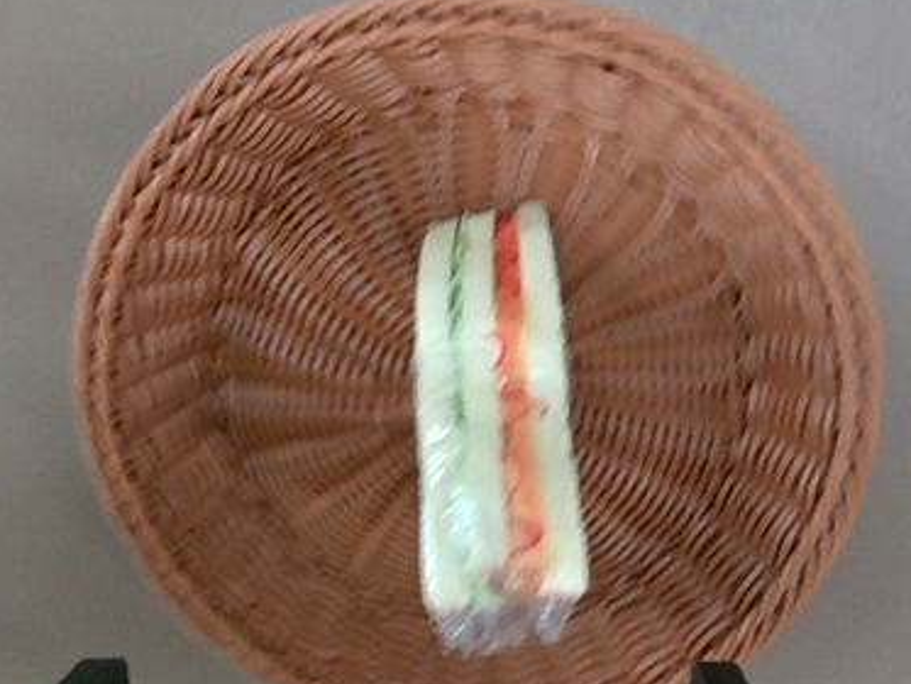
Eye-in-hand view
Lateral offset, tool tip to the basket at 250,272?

Just about 3.3 inches left.

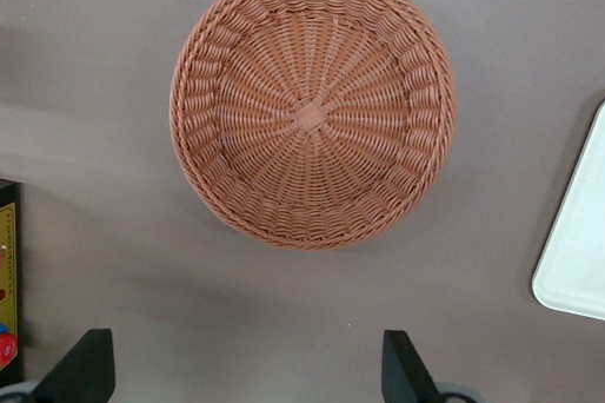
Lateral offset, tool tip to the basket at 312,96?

Just about 1.7 inches right.

